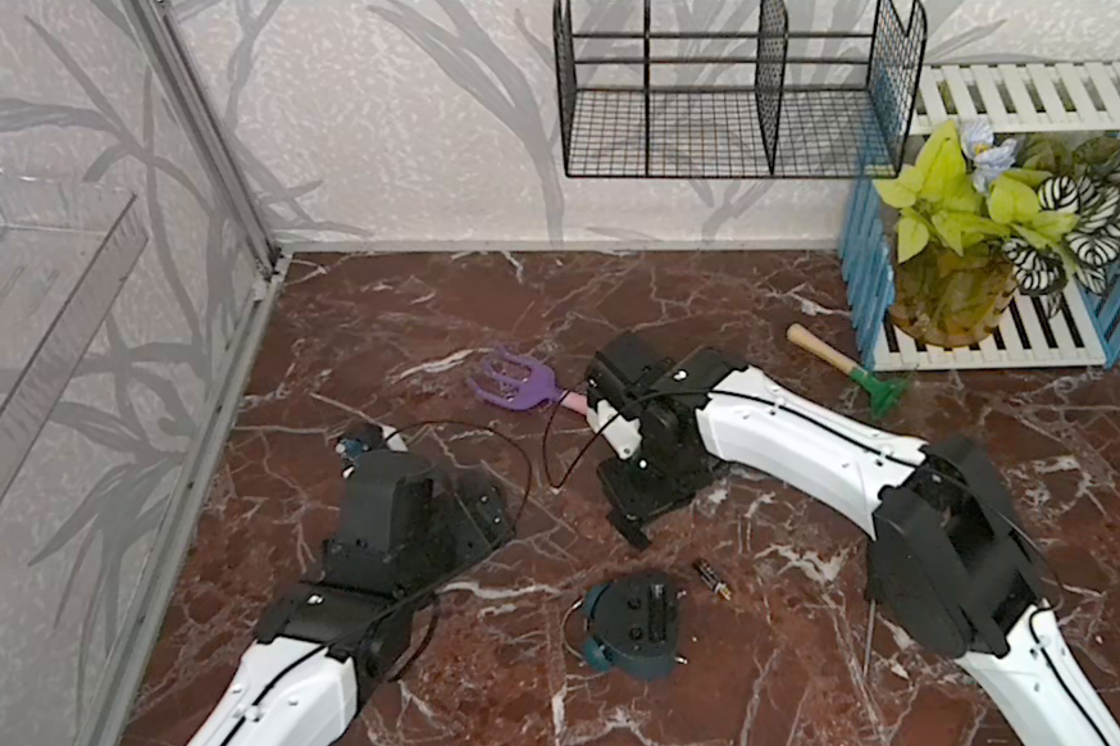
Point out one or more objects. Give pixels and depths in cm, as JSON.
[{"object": "green wooden mini rake", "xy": [881, 394], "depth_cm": 108.8}]
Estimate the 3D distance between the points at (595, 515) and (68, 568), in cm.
49.9
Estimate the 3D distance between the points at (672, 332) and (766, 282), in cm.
14.3
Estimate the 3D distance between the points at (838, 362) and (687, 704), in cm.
42.2
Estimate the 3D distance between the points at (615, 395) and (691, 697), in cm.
29.6
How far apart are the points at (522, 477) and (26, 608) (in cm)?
45.7
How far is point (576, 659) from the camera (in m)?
0.870
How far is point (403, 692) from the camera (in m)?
0.873
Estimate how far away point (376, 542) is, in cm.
63.9
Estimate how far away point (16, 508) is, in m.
0.824
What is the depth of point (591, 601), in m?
0.885
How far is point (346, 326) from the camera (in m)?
1.158
